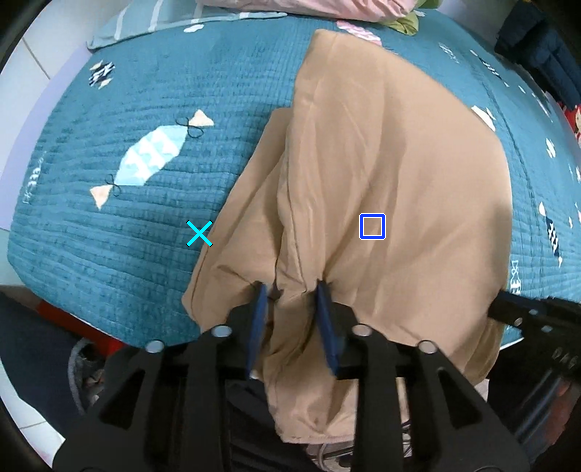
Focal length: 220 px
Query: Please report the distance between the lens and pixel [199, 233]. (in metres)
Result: 0.187 metres
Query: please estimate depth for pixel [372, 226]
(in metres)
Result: 0.131 metres
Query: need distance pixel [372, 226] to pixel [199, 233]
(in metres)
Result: 0.141 metres
